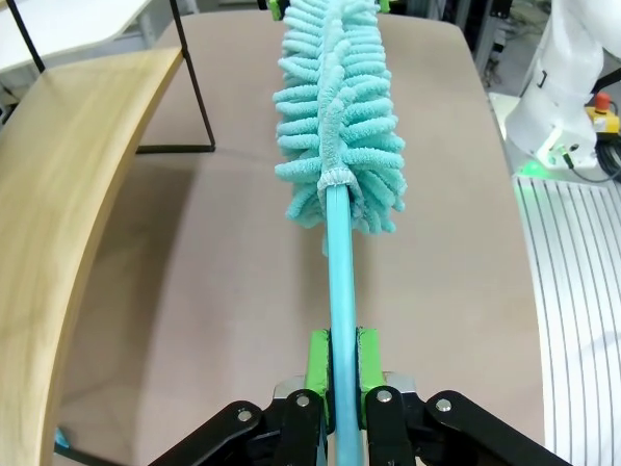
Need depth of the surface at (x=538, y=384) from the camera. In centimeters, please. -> 31.6 cm.
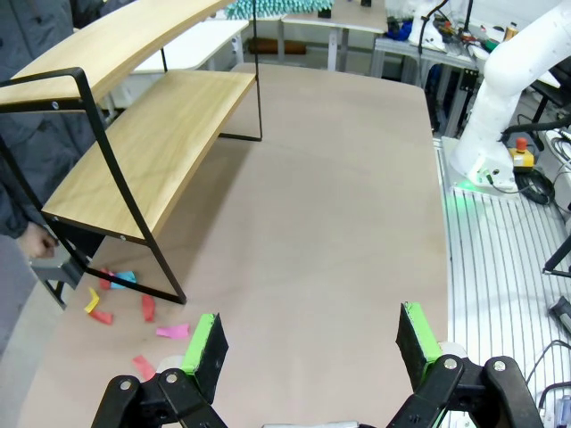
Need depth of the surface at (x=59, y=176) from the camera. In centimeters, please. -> 55.1 cm.
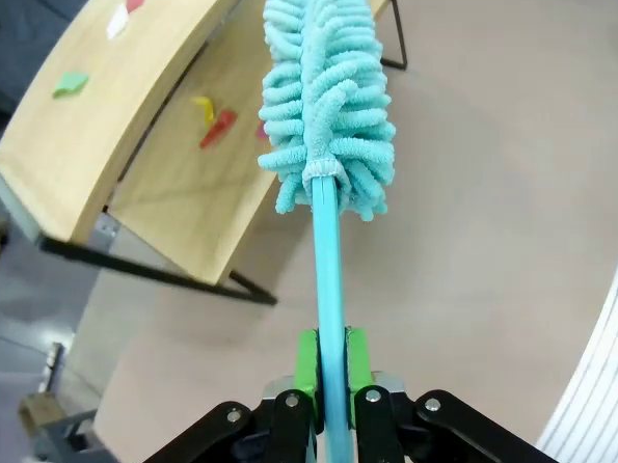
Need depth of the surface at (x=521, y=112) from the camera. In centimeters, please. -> 46.3 cm.
